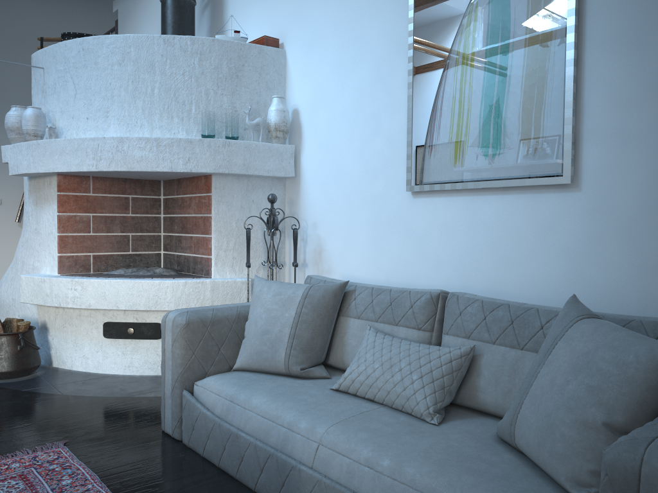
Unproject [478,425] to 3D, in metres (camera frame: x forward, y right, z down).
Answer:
(1.98, 0.52, 0.62)

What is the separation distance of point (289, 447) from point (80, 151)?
2651 mm

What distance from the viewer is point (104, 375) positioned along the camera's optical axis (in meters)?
3.86

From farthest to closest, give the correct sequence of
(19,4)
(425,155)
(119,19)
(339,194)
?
(19,4), (119,19), (339,194), (425,155)

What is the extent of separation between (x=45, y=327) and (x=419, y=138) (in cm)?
299

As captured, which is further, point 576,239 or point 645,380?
point 576,239

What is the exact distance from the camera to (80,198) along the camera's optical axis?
13.4 ft

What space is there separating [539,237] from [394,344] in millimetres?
919

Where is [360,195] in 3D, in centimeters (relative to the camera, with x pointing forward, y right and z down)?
(357, 20, -32)

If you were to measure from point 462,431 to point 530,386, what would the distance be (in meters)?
0.33

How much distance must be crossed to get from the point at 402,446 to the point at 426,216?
1.61 metres

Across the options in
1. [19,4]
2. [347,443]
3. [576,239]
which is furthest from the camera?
[19,4]

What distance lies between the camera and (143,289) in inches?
148

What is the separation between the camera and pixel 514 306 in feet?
6.89

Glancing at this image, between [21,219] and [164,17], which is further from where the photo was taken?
[21,219]

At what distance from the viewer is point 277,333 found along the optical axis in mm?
2619

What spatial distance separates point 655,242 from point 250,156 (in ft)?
8.21

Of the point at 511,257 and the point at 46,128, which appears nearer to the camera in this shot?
the point at 511,257

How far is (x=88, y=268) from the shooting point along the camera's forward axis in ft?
13.6

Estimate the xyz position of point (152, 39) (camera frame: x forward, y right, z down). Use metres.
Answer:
(3.83, -1.19, -1.39)

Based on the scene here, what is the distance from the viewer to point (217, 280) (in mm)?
3835

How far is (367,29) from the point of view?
11.5 ft

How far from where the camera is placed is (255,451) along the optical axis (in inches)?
85.5
